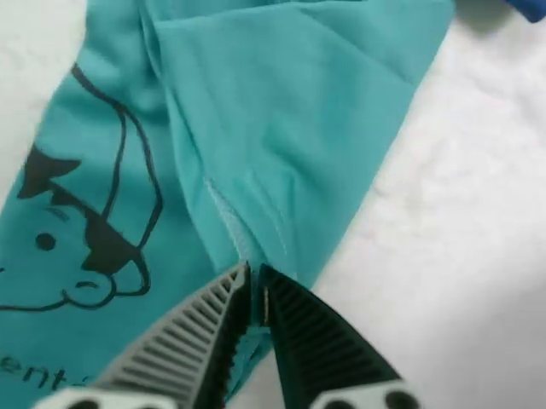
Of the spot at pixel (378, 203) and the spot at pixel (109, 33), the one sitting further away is the spot at pixel (378, 203).
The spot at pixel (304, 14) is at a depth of one hundred thirty millimetres.
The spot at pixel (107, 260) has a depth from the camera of one hundred sixty-seven millimetres.
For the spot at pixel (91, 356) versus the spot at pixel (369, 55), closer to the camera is the spot at pixel (369, 55).
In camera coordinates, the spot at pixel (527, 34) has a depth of one hundred forty-seven millimetres.
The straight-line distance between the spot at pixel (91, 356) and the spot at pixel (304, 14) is one hundred seventy-three millimetres.
